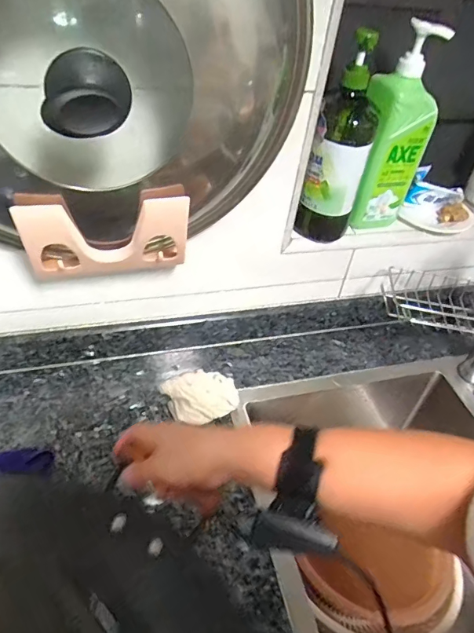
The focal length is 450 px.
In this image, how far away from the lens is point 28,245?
0.486 metres

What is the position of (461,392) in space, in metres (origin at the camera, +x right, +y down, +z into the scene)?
(0.387, 0.130, 0.767)

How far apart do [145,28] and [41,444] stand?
1.733 ft

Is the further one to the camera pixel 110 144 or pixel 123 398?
pixel 123 398

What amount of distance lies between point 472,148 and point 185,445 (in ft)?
2.568

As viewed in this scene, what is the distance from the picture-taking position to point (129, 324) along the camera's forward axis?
71.4 cm

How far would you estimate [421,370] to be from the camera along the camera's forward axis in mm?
779

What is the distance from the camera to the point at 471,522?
313 mm

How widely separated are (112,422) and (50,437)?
85mm

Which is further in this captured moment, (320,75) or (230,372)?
(230,372)

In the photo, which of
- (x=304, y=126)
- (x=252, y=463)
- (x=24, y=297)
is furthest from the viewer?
(x=24, y=297)

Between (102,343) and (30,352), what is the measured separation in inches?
4.15

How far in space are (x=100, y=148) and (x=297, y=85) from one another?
23.6 cm

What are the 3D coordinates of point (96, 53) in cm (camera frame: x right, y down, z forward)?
(-11.3, -21.2, 36.0)

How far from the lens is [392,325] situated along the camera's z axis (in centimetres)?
83.7

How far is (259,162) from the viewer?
55.4 centimetres

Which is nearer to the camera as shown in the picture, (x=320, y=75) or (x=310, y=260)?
(x=320, y=75)

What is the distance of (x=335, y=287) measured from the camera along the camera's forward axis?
0.801 meters

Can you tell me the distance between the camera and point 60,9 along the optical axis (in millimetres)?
430

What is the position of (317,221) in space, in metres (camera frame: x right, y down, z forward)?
(0.125, -0.147, 0.691)

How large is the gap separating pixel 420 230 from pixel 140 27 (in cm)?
54.1

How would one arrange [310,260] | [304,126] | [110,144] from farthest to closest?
1. [310,260]
2. [304,126]
3. [110,144]

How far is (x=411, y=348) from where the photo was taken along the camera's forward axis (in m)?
0.829
